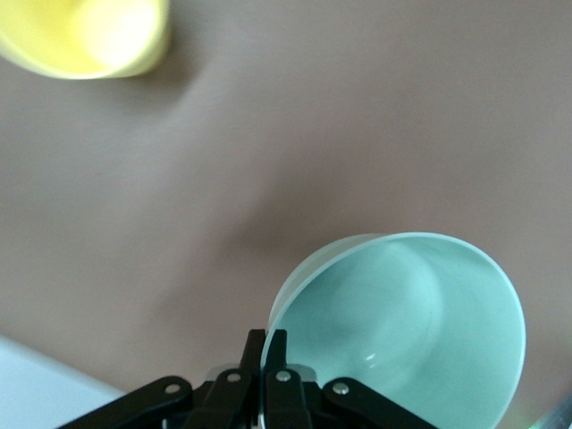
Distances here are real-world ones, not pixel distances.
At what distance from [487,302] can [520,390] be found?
28.9cm

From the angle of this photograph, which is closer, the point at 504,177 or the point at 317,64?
the point at 317,64

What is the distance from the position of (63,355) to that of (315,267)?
0.243 m

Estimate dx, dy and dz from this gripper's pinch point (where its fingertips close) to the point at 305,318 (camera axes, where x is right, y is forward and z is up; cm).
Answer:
(1.9, 2.5, 0.7)

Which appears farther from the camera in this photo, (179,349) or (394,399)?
(179,349)

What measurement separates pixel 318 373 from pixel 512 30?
0.923ft

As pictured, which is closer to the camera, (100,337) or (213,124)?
(213,124)

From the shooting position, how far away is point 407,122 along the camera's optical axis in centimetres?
26.5

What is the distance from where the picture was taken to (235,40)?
8.99 inches

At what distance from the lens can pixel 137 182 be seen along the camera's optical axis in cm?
24.4

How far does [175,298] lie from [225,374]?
0.171m

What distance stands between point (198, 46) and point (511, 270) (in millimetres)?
330

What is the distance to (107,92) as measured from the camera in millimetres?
224

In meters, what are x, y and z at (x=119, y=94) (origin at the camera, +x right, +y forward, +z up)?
(-0.111, 0.226, 0.081)

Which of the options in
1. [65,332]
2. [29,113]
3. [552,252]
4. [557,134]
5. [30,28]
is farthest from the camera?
[552,252]

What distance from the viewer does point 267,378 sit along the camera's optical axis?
0.116 meters

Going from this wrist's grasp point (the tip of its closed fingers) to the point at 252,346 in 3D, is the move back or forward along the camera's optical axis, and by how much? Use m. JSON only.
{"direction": "back", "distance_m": 0.021}

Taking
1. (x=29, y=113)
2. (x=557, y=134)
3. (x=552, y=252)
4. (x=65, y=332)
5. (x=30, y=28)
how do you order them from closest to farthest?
1. (x=30, y=28)
2. (x=29, y=113)
3. (x=65, y=332)
4. (x=557, y=134)
5. (x=552, y=252)

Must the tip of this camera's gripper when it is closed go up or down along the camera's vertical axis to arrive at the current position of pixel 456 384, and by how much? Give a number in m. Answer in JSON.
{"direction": "down", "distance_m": 0.028}

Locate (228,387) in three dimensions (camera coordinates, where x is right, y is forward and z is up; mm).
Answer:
(-20, 111, -55)

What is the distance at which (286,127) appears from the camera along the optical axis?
9.87 inches

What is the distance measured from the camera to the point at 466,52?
257mm

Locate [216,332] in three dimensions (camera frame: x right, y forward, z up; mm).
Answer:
(-61, 291, -96)

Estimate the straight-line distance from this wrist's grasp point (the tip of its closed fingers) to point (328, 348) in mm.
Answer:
47

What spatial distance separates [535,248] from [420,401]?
219mm

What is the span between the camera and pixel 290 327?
18.7 cm

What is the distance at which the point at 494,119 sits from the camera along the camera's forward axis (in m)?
0.277
